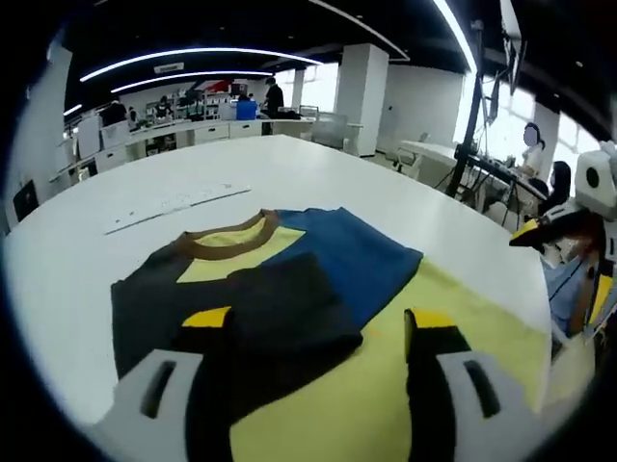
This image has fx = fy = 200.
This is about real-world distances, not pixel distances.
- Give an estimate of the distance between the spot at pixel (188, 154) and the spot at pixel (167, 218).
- about 46.8 centimeters
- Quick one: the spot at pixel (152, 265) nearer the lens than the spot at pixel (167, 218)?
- yes
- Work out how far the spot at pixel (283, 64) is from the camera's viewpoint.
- about 495.2 centimeters
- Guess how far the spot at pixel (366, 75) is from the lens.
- about 319.6 centimeters
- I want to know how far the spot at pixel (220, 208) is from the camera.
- about 29.3 centimeters
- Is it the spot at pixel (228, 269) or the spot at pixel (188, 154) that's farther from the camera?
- the spot at pixel (188, 154)
